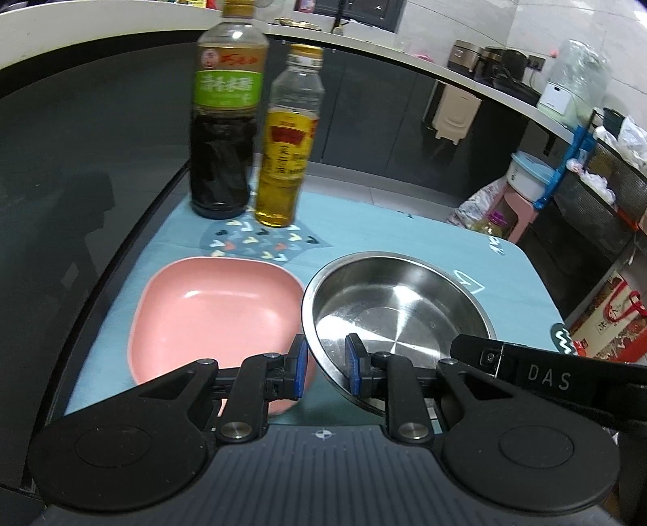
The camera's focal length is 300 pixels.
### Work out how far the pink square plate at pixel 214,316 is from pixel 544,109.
Approx. 1.265m

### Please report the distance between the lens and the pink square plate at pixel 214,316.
Approx. 0.238m

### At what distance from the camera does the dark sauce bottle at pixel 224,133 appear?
Approx. 0.275m

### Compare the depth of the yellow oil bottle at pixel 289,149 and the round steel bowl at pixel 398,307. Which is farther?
The yellow oil bottle

